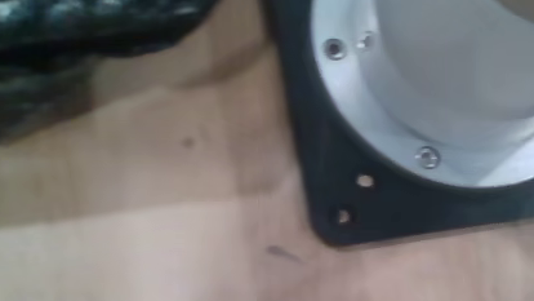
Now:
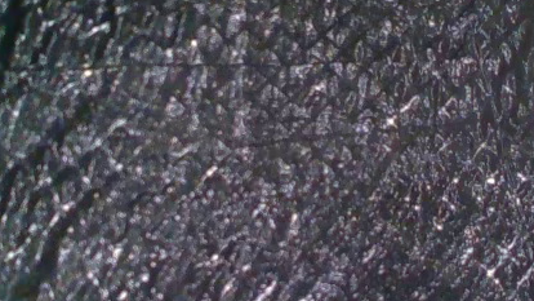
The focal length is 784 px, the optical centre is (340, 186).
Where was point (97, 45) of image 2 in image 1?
out of view
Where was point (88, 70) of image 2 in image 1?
out of view
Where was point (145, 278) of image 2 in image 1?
out of view
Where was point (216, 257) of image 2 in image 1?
out of view
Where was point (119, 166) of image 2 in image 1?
out of view
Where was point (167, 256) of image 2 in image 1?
out of view
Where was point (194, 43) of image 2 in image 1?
out of view
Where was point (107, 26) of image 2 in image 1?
out of view
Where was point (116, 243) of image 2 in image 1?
out of view
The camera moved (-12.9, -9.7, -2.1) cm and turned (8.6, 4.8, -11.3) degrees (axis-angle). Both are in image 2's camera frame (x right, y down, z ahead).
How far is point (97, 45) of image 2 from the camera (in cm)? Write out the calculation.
In image 1: out of view, so can't triangulate
Depth by eye ≈ 22.3 cm
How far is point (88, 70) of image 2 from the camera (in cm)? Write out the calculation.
In image 1: out of view, so can't triangulate
Depth by eye ≈ 21.9 cm
